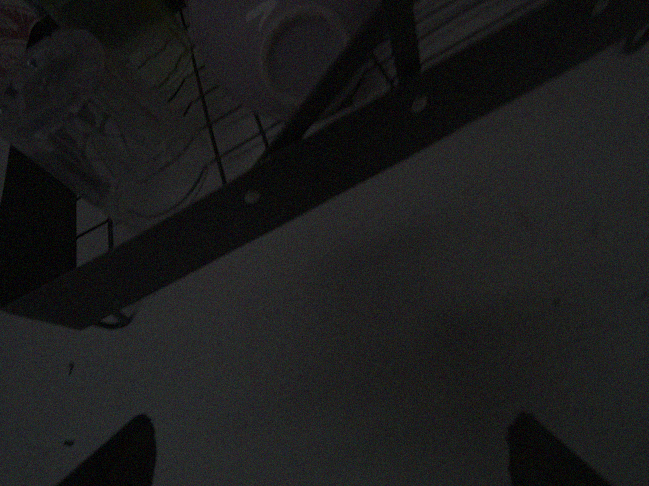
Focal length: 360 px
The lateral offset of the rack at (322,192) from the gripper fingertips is 4 mm left.
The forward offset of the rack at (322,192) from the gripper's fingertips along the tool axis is 130 mm.
